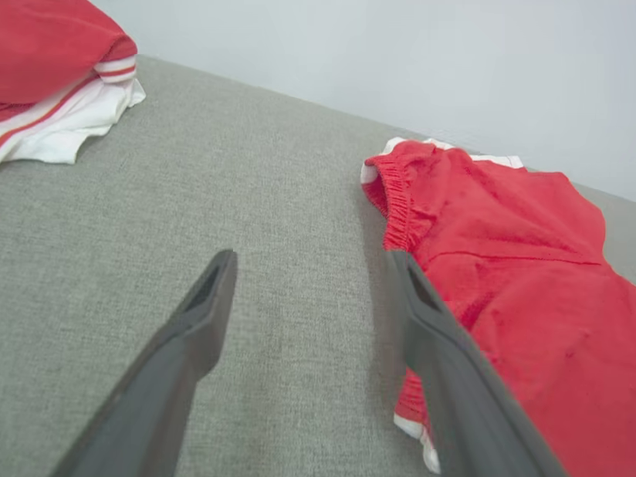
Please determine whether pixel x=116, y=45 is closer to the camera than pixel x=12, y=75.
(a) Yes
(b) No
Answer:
b
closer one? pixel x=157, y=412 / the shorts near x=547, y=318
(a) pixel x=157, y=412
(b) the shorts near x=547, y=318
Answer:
a
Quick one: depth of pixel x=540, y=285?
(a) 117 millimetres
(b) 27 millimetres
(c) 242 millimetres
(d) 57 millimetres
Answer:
c
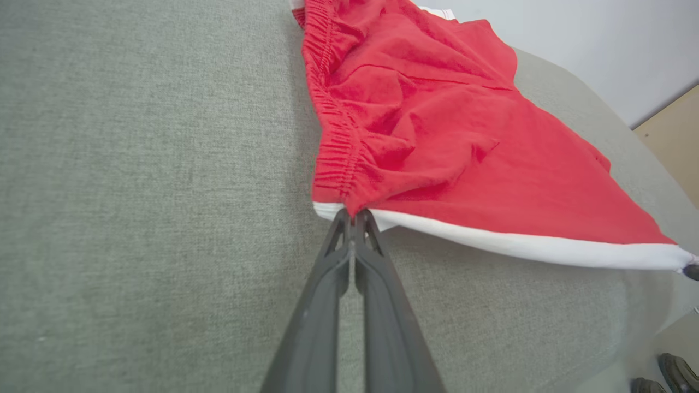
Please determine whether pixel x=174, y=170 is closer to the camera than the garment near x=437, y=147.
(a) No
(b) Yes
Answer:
b
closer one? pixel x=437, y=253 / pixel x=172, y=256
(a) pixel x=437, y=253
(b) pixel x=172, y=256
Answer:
b
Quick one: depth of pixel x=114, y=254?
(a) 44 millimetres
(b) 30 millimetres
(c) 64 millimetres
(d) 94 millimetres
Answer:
d
